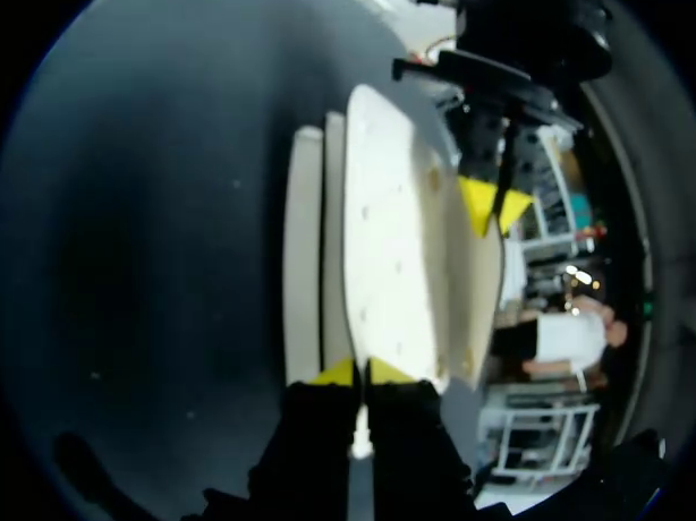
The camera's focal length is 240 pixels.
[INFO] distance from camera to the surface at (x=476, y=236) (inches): 5.9
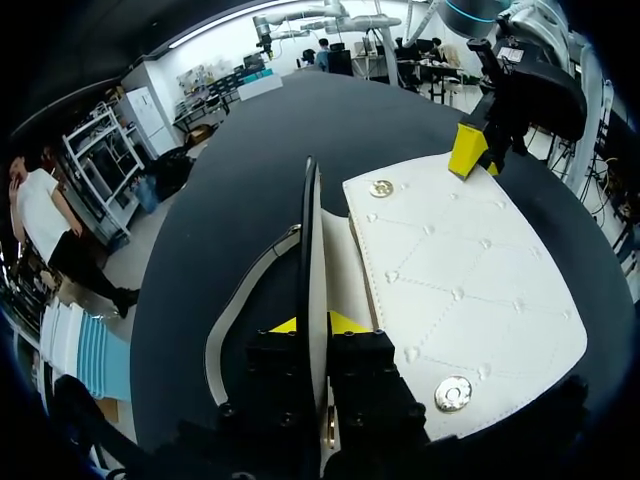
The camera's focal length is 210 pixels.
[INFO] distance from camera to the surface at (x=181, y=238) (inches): 10.9
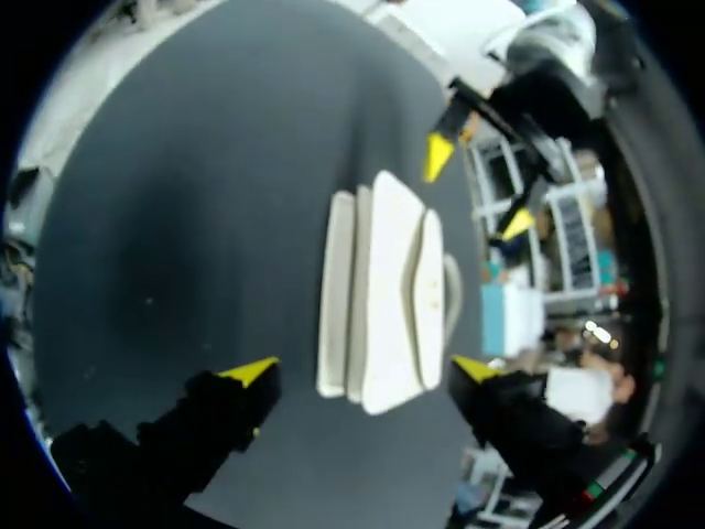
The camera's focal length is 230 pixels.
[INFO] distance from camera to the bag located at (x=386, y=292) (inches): 7.1
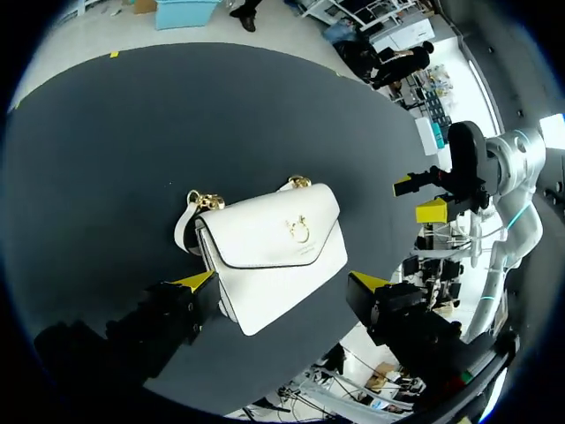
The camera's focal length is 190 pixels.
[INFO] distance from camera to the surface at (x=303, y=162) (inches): 12.8
